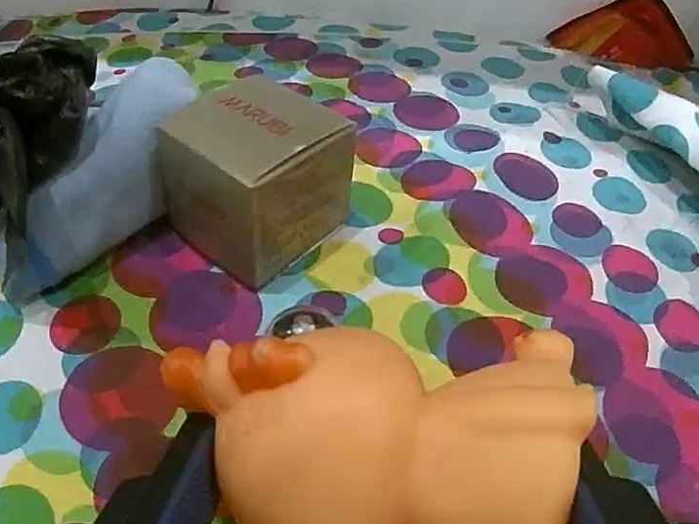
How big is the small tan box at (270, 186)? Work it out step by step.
Physical span ≈ 5.9 cm
Opposite edges: (202, 96), (315, 244)
Span in pixels = sqrt((315 - 202)^2 + (244 - 96)^2) = 186 px
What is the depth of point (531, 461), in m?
0.092
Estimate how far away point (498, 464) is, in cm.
9.2
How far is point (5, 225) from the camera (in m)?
0.160
